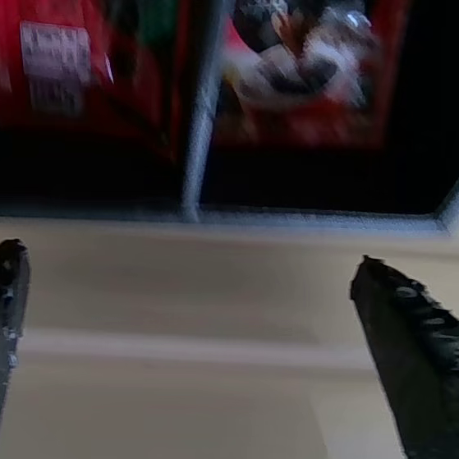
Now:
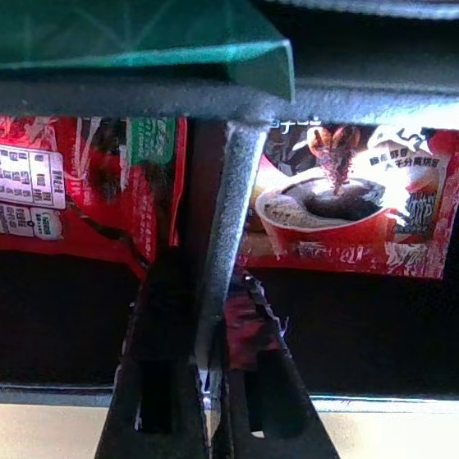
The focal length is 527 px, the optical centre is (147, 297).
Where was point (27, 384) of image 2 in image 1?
[44, 206]
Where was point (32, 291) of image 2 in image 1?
[45, 149]
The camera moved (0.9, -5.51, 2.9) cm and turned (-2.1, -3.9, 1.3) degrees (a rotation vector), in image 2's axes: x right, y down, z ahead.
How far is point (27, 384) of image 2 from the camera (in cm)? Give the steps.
Match in image 1: (44, 206)
Lens distortion: small
Corrected for the turn = (44, 206) rotated by (2.1, 3.9, -1.3) degrees = (78, 189)
Parallax in y = 189 - 384 = -195 px
Pixels from centre = 189 - 297 = -108 px
Depth = (focal length * move down - pixels from centre * move ahead) / parallax = (527 * (-5.51) - (-108) * 2.9) / (-195) = (-2903.77 - (-313.2)) / (-195) = -2590.57 / (-195) = 13.3 cm
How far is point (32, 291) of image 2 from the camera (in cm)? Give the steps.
Match in image 1: (45, 149)
Lens distortion: small
Corrected for the turn = (45, 149) rotated by (2.1, 3.9, -1.3) degrees = (77, 132)
Parallax in y = 132 - 291 = -159 px
Pixels from centre = 132 - 297 = -165 px
Depth = (focal length * move down - pixels from centre * move ahead) / parallax = (527 * (-5.51) - (-165) * 2.9) / (-159) = (-2903.77 - (-478.5)) / (-159) = -2425.27 / (-159) = 15.3 cm
